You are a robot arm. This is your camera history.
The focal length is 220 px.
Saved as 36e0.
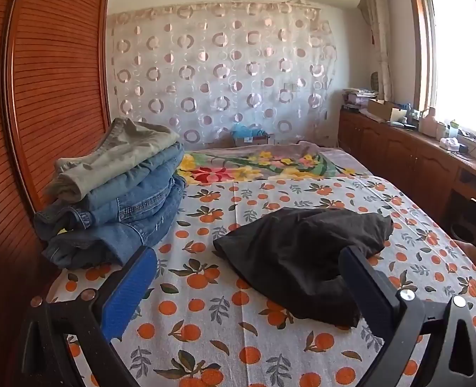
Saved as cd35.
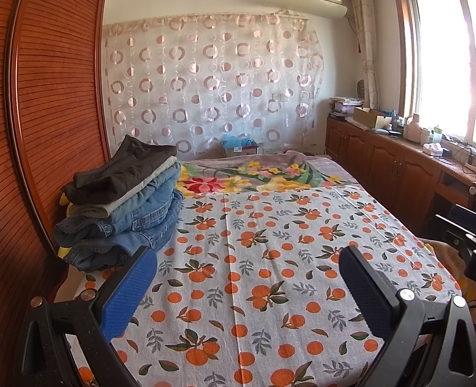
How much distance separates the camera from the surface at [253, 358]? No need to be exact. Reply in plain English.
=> Somewhere near 0.2 metres.
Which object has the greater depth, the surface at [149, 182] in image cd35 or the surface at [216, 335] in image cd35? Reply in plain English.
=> The surface at [149, 182] in image cd35, it's more distant.
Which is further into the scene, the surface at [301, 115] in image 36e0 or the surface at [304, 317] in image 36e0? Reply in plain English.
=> That's the surface at [301, 115] in image 36e0.
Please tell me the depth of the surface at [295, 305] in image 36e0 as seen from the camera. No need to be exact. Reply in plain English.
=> The depth is 0.2 metres.
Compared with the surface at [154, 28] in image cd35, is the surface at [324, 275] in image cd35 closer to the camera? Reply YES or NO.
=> YES
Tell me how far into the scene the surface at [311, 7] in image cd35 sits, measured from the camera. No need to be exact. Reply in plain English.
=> Looks like 1.5 metres.
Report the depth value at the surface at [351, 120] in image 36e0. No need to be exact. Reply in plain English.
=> 1.8 metres.
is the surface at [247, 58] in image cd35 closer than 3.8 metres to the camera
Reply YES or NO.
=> YES
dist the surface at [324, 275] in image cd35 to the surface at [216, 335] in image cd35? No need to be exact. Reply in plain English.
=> 0.2 metres or so.
